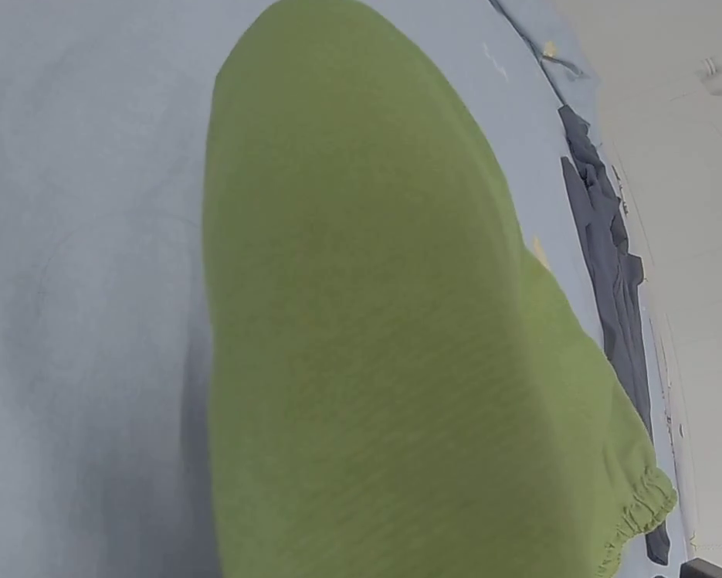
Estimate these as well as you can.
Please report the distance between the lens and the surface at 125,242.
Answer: Close to 0.084 m.
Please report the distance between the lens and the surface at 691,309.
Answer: Close to 0.744 m.
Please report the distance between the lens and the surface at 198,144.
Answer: Close to 0.106 m.
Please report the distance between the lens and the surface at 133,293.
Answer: Close to 0.081 m.
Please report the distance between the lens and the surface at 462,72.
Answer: Close to 0.296 m.
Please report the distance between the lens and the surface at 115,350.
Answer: Close to 0.074 m.
